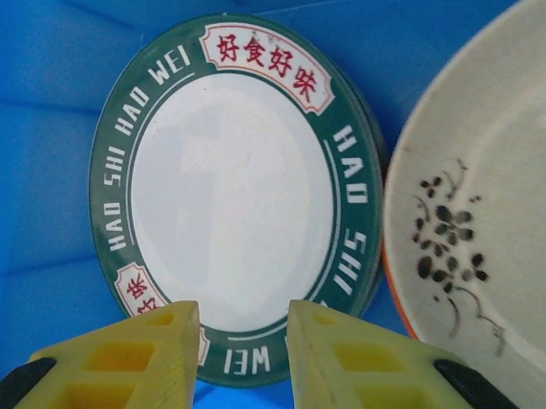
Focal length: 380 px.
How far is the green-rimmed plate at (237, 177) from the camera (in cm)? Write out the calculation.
Physical size ≈ 17.1 cm
Edge pixels: (235, 15), (235, 385)
Size in the image = 385 - 15 = 370 px
Depth = focal length * physical size / size in the image = 380 * 17.1 / 370 = 17.6 cm
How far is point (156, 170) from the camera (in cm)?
21.7
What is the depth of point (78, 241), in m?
0.23
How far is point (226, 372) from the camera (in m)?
0.18
